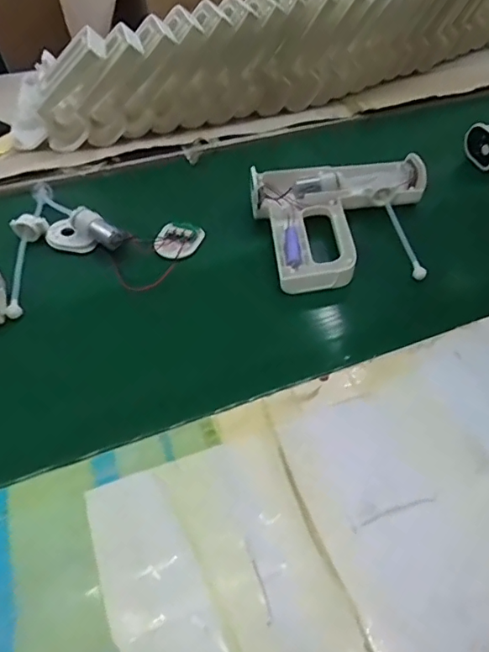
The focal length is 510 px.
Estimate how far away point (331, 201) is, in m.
0.567
